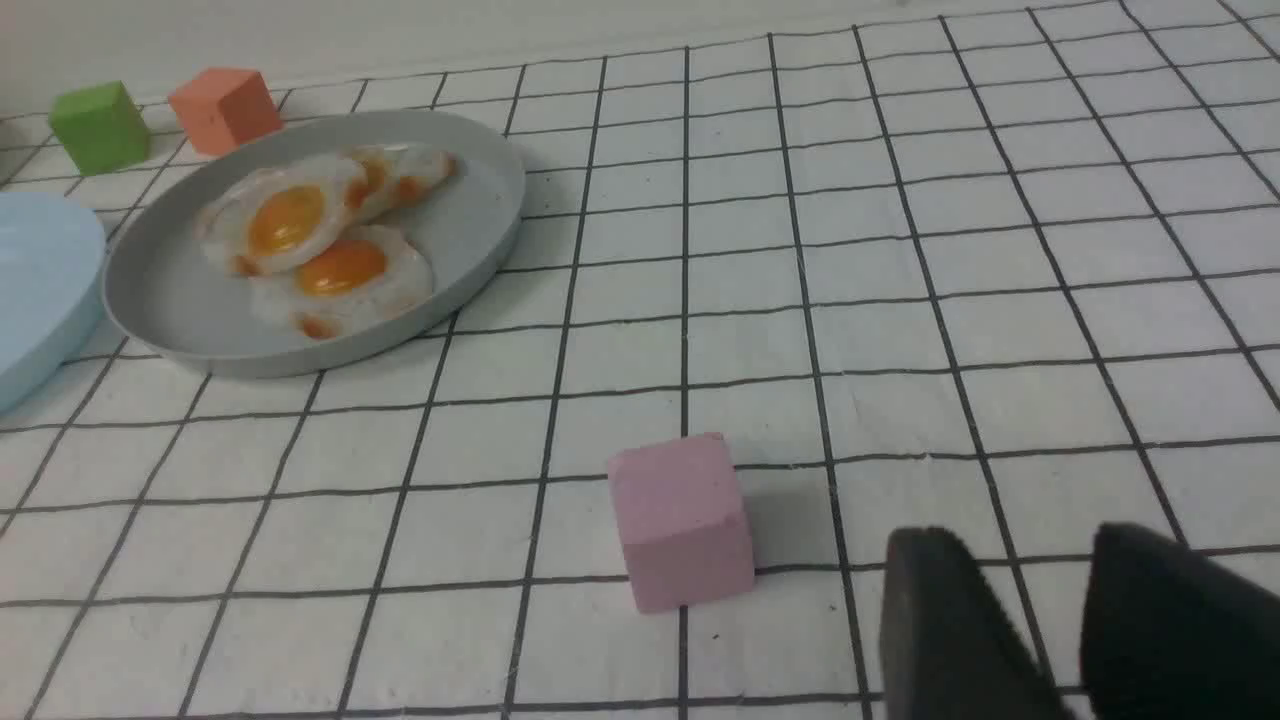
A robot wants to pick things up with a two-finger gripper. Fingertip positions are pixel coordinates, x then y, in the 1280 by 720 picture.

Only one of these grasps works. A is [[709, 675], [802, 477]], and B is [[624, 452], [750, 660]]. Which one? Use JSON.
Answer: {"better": "B", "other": "slips"}

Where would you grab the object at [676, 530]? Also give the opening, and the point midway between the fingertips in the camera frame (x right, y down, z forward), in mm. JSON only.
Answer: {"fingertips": [[588, 561], [779, 524]], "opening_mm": 58, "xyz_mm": [7, 49, 269]}

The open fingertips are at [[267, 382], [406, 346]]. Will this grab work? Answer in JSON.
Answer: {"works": false, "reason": "too_narrow"}

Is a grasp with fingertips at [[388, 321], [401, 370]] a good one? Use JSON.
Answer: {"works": true}

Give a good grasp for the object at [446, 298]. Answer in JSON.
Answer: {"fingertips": [[348, 324], [387, 388]]}

